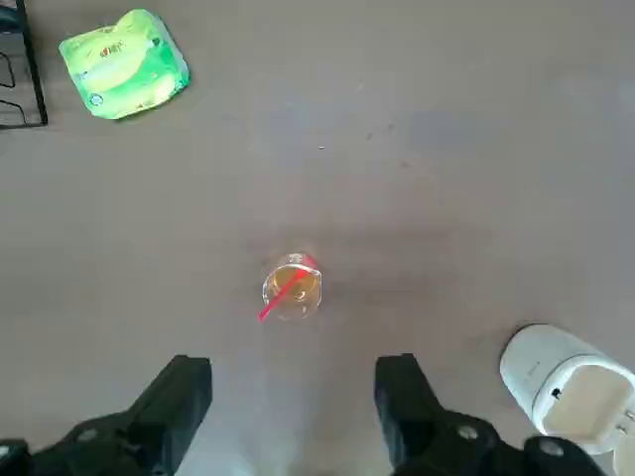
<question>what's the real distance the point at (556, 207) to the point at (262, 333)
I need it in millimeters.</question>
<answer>494 mm.</answer>
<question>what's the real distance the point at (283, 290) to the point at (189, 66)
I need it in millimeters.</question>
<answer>342 mm.</answer>
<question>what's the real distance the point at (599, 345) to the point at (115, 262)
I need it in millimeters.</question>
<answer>790 mm.</answer>
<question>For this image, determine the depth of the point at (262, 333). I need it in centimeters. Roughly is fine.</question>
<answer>62 cm.</answer>
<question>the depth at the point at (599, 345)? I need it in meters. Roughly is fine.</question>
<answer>0.62 m.</answer>
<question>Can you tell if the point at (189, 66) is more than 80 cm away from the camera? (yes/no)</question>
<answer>No.</answer>
